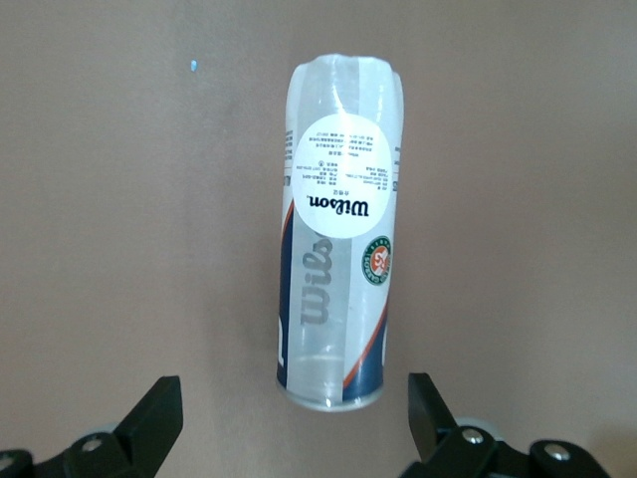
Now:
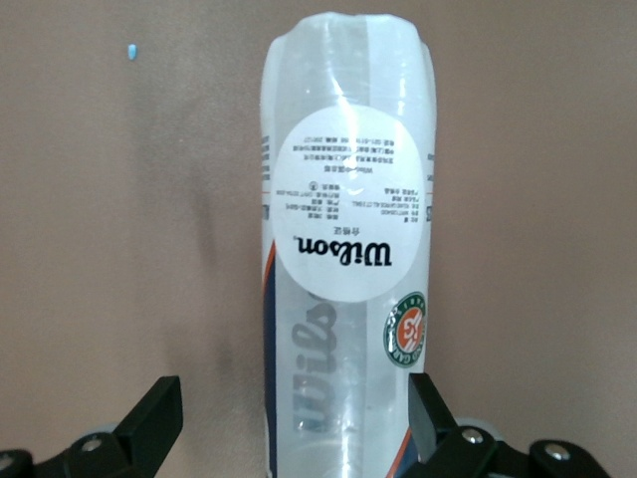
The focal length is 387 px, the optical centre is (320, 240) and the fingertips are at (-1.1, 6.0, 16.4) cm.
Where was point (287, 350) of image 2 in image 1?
[298, 270]
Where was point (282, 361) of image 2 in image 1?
[295, 278]
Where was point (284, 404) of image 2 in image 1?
[295, 307]
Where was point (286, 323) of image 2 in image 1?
[299, 252]
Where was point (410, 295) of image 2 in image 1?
[380, 237]
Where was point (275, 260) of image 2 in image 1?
[293, 211]
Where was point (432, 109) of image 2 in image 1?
[400, 118]
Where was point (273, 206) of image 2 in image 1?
[293, 176]
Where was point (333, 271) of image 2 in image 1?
[331, 218]
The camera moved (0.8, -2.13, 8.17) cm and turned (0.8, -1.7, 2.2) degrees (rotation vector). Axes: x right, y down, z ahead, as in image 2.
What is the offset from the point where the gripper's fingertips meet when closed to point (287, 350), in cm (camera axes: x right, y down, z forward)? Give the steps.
Match in image 1: (298, 270)
Lens distortion: small
With the camera's turn undone = (298, 270) rotated by (-0.8, 1.7, -2.2) degrees = (311, 276)
Parallax in y = 276 − 350 = -74 px
Pixels from centre = 276 − 240 = 36 px
Depth = (focal length × move down − pixels from centre × move ahead) / parallax = (387 × (-2.13) − 36 × 8.17) / (-74) = (-824.31 − 294.12) / (-74) = -1118.43 / (-74) = 15.1 cm
Right of the camera = (x − centre x) × depth / focal length = (287 − 320) × 15.1 / 387 = -1.3 cm
Down from the camera = (y − centre y) × depth / focal length = (350 − 240) × 15.1 / 387 = 4.3 cm
Offset = (right, down, depth) − fingertips = (-1.3, 4.3, 15.1) − (-1.1, 6.0, 16.4) = (-0.2, -1.7, -1.3) cm
Would the fingertips close on that exact spot? no
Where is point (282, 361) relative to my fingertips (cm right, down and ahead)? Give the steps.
Match in image 1: (295, 278)
Lens distortion: small
With the camera's turn undone = (295, 278) rotated by (-0.8, 1.7, -2.2) degrees = (308, 284)
Parallax in y = 284 − 361 = -77 px
Pixels from centre = 284 − 240 = 44 px
Depth = (focal length × move down − pixels from centre × move ahead) / parallax = (387 × (-2.13) − 44 × 8.17) / (-77) = (-824.31 − 359.48) / (-77) = -1183.79 / (-77) = 15.4 cm
Right of the camera = (x − centre x) × depth / focal length = (282 − 320) × 15.4 / 387 = -1.5 cm
Down from the camera = (y − centre y) × depth / focal length = (361 − 240) × 15.4 / 387 = 4.8 cm
Offset = (right, down, depth) − fingertips = (-1.5, 4.8, 15.4) − (-1.1, 6.0, 16.4) = (-0.4, -1.2, -1.0) cm
Would the fingertips close on that exact spot? maybe
